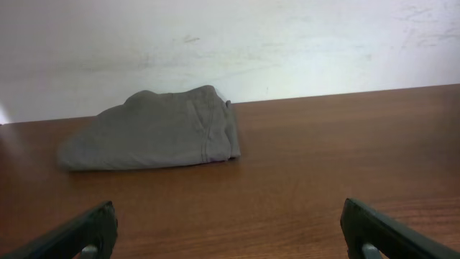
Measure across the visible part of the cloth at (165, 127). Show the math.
Physical span ~ 31.3 cm
Edges: (73, 135), (235, 122)
Span in pixels = sqrt((235 - 73)**2 + (135 - 122)**2) = 163 px
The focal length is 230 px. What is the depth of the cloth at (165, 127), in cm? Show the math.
Depth = focal length * physical span / span in pixels = 230 * 31.3 / 163 = 44.2 cm
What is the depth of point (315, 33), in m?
0.569
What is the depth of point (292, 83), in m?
0.623
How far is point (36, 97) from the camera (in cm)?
58.9
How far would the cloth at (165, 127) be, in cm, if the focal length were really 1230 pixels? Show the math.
Depth = focal length * physical span / span in pixels = 1230 * 31.3 / 163 = 236.2 cm
